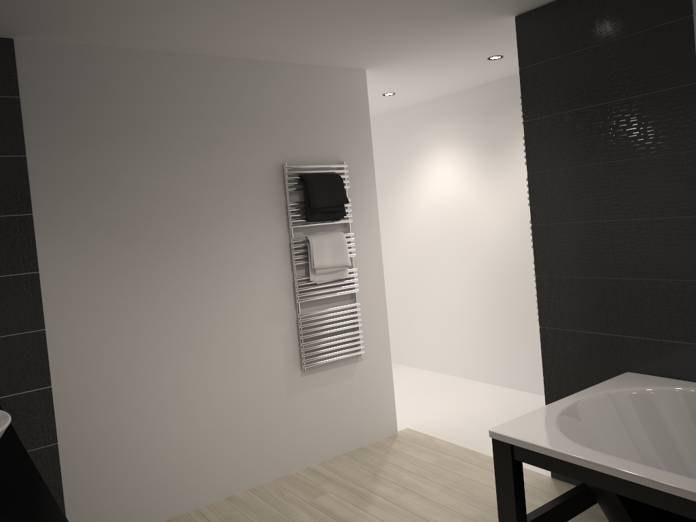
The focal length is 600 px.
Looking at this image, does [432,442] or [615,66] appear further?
[432,442]

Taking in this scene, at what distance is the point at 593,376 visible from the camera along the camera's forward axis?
3051 millimetres

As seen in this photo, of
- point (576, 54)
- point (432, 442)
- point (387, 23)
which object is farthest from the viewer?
point (432, 442)

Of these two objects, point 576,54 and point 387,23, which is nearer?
point 576,54

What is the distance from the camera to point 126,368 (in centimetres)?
314

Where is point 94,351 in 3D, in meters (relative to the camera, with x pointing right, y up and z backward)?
(-1.28, -0.56, -3.05)

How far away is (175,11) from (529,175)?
6.43ft

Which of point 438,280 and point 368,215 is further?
point 438,280

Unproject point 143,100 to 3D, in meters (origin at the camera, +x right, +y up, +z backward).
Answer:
(-1.09, 0.75, -3.22)

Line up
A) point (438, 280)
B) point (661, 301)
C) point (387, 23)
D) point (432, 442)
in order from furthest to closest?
point (438, 280), point (432, 442), point (387, 23), point (661, 301)

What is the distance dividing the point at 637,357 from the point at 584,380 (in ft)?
1.08

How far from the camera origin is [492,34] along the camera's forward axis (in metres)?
3.54

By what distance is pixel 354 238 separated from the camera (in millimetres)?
4023

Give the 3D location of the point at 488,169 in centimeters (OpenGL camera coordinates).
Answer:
(116, 59, -499)

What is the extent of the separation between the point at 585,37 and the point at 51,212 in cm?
273

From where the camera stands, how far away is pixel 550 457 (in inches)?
82.9

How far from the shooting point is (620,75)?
2.79 meters

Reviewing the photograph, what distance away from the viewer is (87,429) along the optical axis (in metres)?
3.02

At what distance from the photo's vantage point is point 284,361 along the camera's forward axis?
3.69 m

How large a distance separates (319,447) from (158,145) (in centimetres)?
209

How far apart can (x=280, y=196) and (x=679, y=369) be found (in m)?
2.31

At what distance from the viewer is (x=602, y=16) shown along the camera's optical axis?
9.29ft

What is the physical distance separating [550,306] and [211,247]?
1.90m
